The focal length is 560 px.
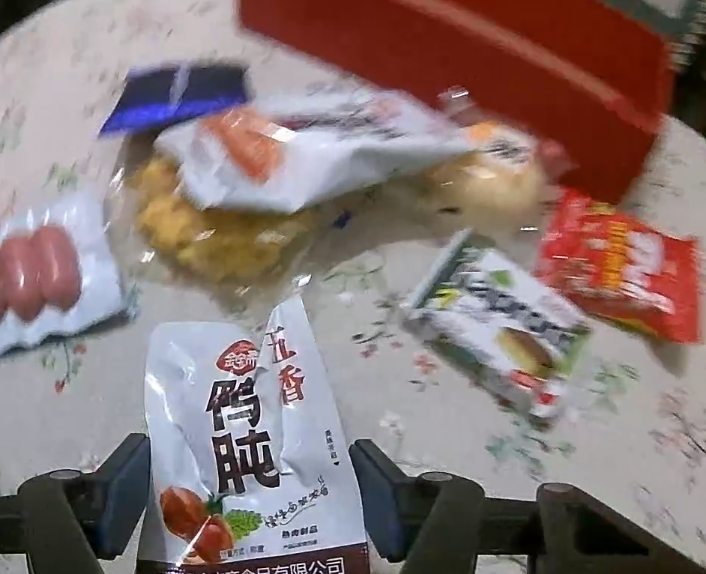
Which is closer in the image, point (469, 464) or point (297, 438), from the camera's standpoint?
point (297, 438)

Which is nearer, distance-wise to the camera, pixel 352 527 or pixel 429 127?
pixel 352 527

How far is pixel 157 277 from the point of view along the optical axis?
0.24 meters

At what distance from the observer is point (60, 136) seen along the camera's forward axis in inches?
11.03

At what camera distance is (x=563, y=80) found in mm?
273

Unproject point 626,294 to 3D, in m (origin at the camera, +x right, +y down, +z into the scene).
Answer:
(0.143, 0.002, 0.265)

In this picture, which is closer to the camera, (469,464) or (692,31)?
(469,464)

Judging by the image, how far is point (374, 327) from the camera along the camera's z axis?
24.5 cm

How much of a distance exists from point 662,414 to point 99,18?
0.45 m

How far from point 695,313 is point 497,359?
0.409ft

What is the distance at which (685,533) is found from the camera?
0.21 metres

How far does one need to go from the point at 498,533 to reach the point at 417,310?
155mm

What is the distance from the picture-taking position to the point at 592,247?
274 mm

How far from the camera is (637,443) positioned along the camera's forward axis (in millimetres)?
234

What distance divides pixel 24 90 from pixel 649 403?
15.89 inches

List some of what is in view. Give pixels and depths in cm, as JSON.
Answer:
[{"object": "sausage pack", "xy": [32, 274], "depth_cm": 21.2}, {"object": "wafer pack", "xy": [504, 327], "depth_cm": 23.7}, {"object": "yellow cracker bag", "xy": [212, 237], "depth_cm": 22.6}, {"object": "white bag", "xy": [309, 154], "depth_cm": 22.7}, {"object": "silver pouch", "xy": [249, 417], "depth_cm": 13.2}, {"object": "long red box", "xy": [444, 19], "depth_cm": 28.6}]

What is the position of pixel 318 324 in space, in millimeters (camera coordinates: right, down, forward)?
(-15, 16, 240)

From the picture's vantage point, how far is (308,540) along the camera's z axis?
0.12m
